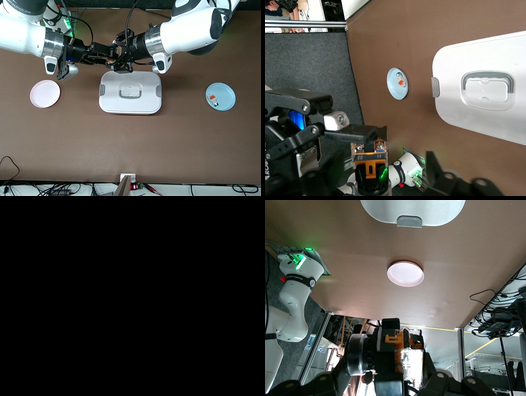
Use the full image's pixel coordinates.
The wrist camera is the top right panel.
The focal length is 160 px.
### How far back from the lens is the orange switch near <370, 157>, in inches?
7.3 in

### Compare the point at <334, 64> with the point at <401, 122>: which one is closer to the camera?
the point at <401, 122>

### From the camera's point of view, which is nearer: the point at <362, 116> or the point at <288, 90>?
the point at <288, 90>

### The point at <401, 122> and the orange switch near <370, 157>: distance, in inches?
32.5 in

